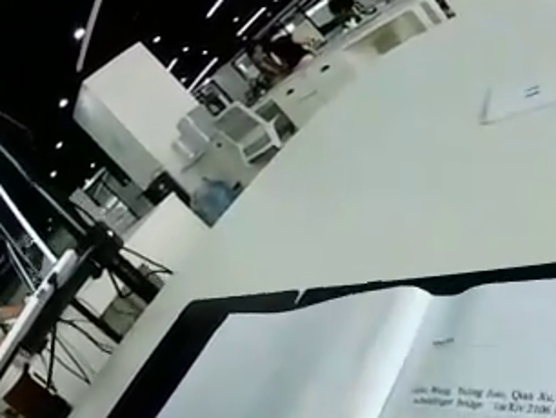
Depth check: which is nearer the camera, the surface at x=137, y=55 or the surface at x=355, y=317?

Of the surface at x=137, y=55 and the surface at x=355, y=317, the shallower in depth is the surface at x=355, y=317.

Depth check: which is nearer the camera, the surface at x=397, y=349 or the surface at x=277, y=373?

Of the surface at x=397, y=349 and the surface at x=277, y=373, the shallower in depth is the surface at x=397, y=349.

Depth check: which is nearer the camera, the surface at x=218, y=180 or the surface at x=329, y=326?

Of the surface at x=218, y=180 and the surface at x=329, y=326, the shallower in depth is the surface at x=329, y=326.

